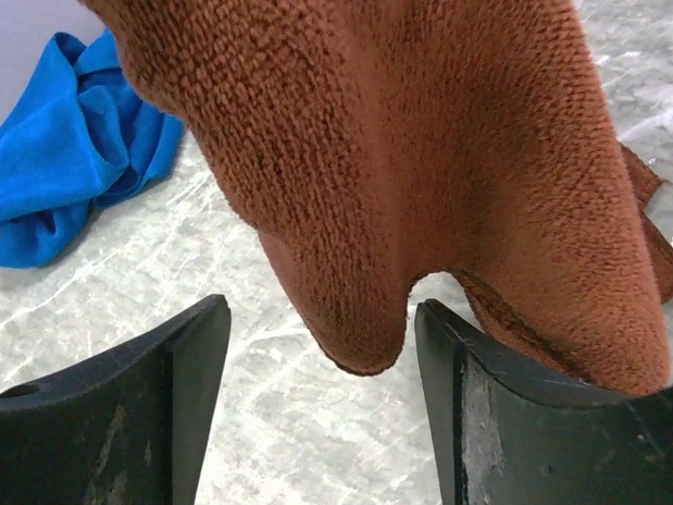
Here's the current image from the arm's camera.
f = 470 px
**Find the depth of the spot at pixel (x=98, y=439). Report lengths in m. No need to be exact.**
0.07 meters.

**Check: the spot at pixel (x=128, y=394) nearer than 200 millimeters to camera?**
Yes.

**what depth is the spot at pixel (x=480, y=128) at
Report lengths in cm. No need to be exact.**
9 centimeters.

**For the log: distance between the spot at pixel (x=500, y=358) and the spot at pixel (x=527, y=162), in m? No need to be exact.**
0.04 meters.

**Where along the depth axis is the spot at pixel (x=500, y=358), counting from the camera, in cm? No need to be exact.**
9 centimeters.

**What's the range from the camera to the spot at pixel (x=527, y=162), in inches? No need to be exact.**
4 inches.

